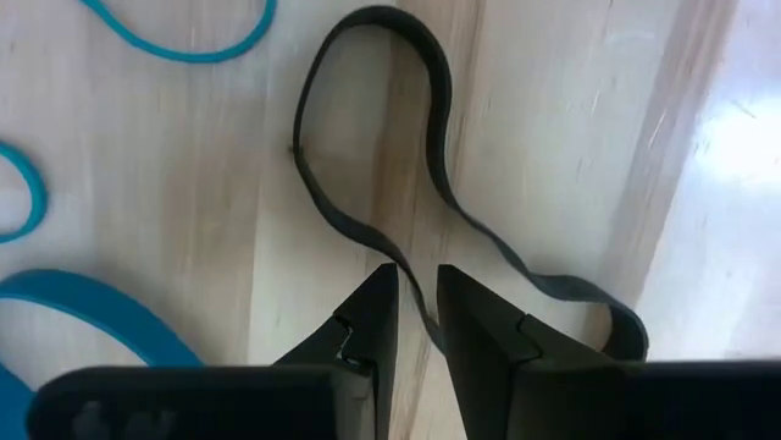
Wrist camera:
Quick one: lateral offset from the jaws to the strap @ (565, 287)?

right by 0.048 m

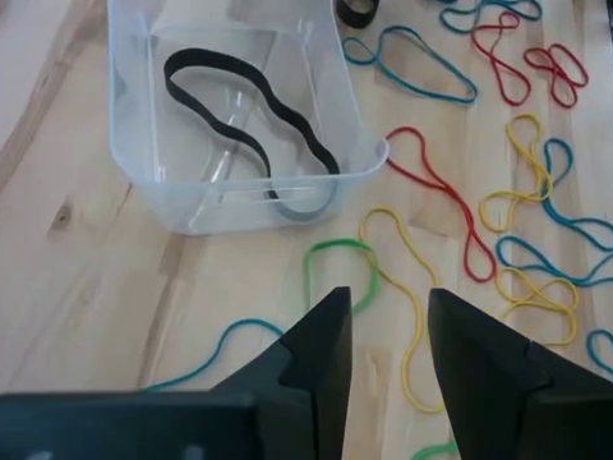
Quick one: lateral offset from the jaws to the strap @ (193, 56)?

left by 0.127 m

